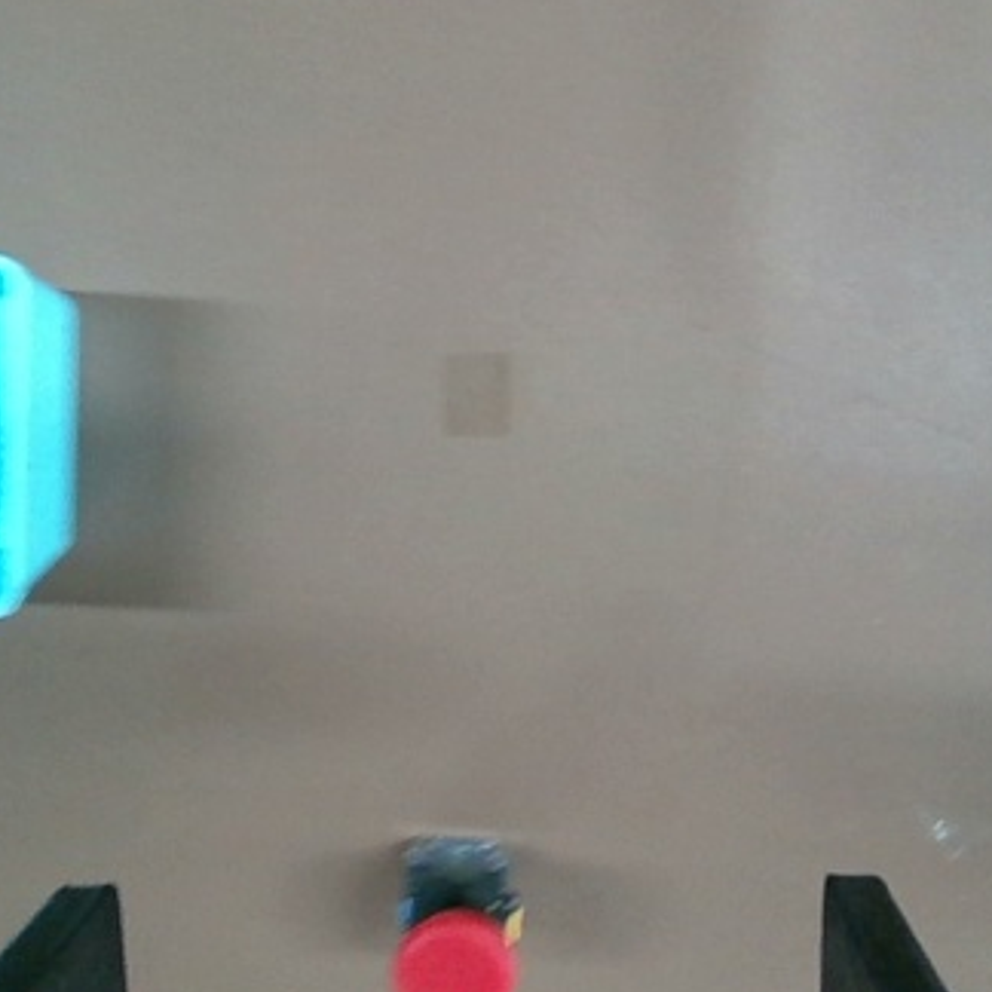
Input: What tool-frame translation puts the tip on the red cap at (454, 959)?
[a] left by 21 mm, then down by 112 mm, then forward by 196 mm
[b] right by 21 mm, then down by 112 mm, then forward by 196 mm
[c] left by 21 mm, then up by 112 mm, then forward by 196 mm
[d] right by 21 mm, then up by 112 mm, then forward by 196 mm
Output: [a]
